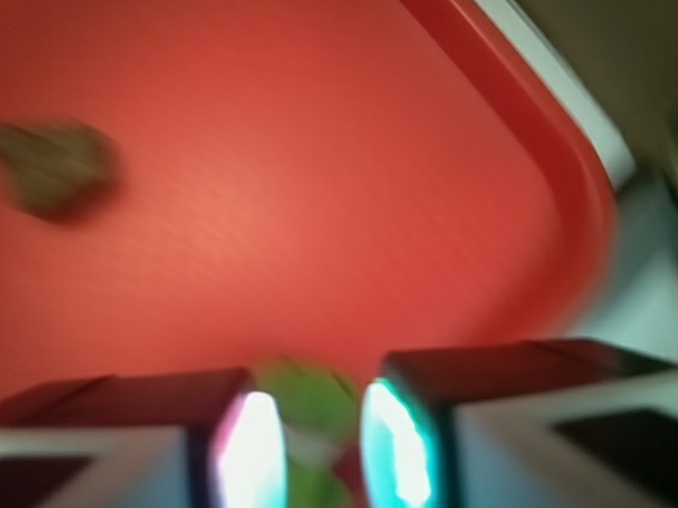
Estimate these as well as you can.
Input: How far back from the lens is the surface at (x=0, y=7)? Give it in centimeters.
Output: 14.0 cm
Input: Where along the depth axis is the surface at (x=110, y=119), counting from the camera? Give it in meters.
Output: 0.145 m
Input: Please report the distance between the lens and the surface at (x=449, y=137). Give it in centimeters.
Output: 17.5 cm
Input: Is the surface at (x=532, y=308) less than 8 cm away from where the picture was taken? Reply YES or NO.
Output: NO
